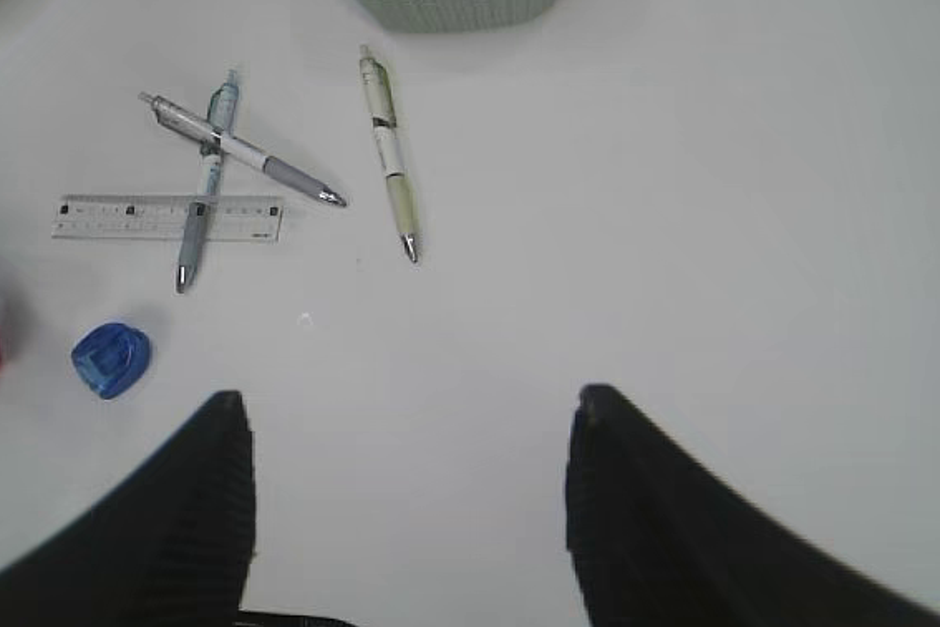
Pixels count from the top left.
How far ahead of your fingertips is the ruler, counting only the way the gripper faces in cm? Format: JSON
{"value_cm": 38.0}

